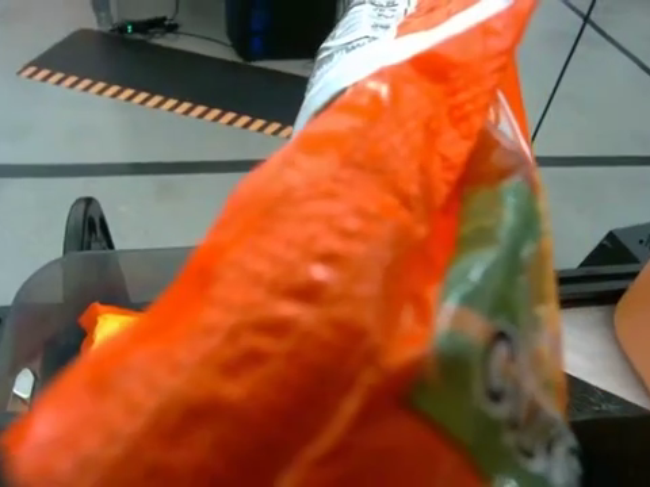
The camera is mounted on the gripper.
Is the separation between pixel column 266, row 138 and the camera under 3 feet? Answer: no
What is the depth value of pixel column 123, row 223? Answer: Around 4.4 feet.
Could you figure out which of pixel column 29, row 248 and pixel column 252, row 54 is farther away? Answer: That's pixel column 252, row 54.
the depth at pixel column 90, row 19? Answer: Looks like 7.0 feet.
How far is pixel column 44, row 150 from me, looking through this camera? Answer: 4.9 feet or so.
